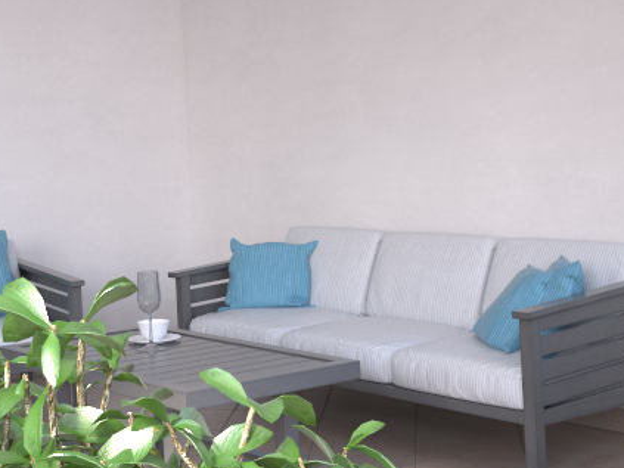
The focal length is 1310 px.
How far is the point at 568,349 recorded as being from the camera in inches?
193

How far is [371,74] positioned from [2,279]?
2009 millimetres

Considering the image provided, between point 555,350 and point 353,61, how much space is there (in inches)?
84.7

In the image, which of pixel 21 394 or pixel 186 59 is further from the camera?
pixel 186 59

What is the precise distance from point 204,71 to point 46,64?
3.01ft

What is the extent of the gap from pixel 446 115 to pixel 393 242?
61 centimetres

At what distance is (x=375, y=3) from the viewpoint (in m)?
6.17

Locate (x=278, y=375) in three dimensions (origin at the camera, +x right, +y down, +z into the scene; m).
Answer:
(-0.11, 0.45, 4.20)

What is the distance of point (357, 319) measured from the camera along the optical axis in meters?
5.71

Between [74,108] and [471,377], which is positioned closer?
[471,377]

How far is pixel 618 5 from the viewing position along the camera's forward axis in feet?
16.9

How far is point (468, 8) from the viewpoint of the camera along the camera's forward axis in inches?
226

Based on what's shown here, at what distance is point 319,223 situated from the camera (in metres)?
6.62

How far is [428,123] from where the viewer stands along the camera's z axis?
5984mm

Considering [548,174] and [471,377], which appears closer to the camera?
[471,377]

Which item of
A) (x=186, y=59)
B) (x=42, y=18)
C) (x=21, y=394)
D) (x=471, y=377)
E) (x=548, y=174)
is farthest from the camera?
(x=186, y=59)

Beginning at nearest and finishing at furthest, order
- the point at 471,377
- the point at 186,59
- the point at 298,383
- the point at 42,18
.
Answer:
the point at 298,383, the point at 471,377, the point at 42,18, the point at 186,59

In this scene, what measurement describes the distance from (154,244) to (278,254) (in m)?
1.28

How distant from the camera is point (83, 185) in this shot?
7.00 meters

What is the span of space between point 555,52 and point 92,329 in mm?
4717

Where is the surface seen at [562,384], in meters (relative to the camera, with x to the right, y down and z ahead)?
(0.85, 0.51, 4.69)

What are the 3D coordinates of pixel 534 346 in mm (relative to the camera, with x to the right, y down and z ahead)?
(743, 373, 4593)

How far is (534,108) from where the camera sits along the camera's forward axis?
18.1ft
